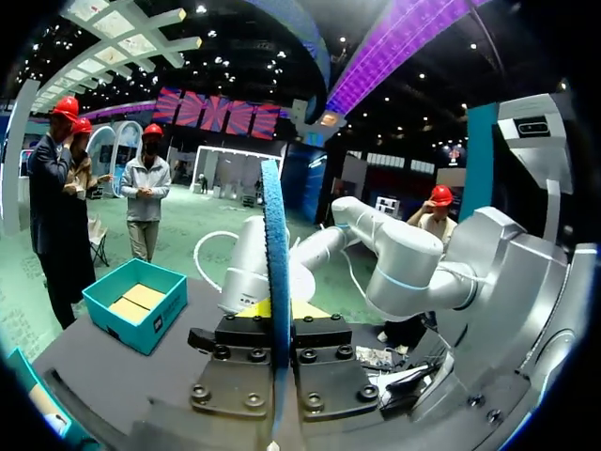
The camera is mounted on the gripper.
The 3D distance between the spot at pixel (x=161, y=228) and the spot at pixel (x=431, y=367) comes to 15 feet.
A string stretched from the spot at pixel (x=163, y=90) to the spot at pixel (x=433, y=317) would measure 28 feet.
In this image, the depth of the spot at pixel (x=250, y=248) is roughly 1 foot.
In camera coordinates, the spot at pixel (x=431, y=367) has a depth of 2 feet.
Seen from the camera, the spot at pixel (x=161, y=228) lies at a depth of 11 feet.
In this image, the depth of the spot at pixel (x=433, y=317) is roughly 3 feet.
